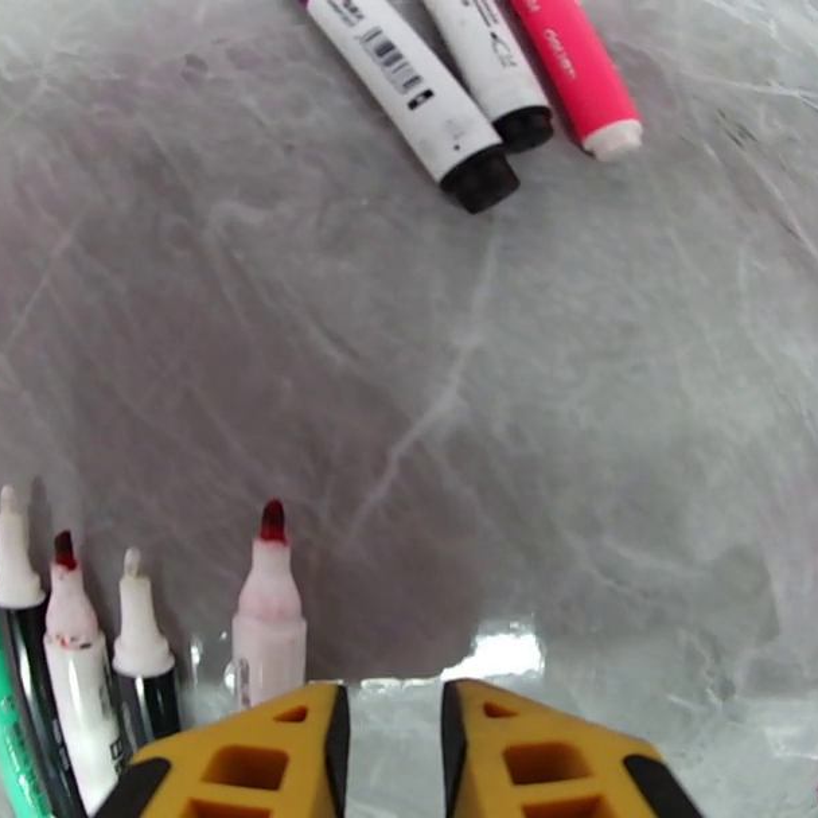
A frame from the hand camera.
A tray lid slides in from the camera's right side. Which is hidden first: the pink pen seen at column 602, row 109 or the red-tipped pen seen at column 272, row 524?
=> The pink pen.
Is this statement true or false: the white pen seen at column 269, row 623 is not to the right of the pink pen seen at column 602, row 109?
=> True.
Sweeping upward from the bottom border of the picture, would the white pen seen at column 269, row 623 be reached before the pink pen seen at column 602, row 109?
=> Yes.
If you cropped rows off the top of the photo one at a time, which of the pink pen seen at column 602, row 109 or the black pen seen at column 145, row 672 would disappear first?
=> The pink pen.
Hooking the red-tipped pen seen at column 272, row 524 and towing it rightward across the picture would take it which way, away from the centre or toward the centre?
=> Toward the centre.
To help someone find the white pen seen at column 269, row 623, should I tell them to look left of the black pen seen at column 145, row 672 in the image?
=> No.
